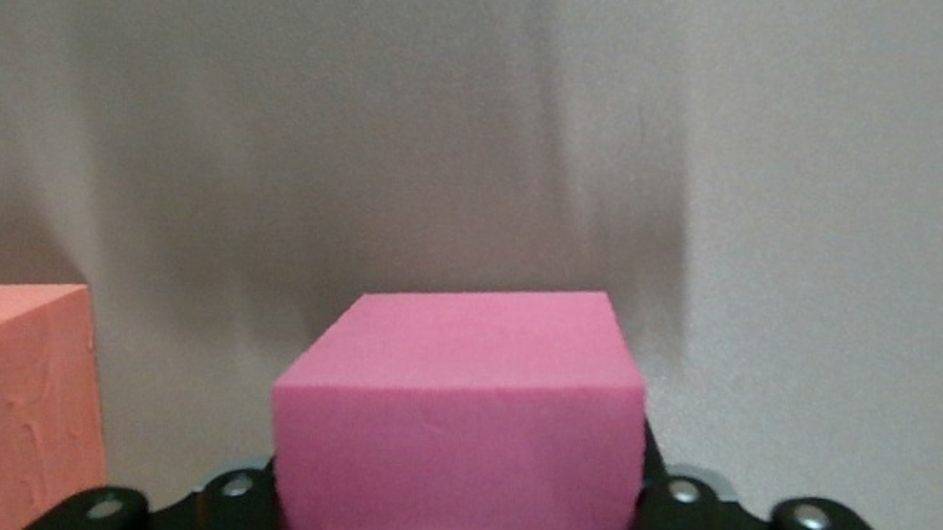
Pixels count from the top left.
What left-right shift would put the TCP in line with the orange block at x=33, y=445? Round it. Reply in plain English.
Around 10 cm to the left.
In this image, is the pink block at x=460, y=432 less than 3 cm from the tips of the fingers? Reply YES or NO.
NO
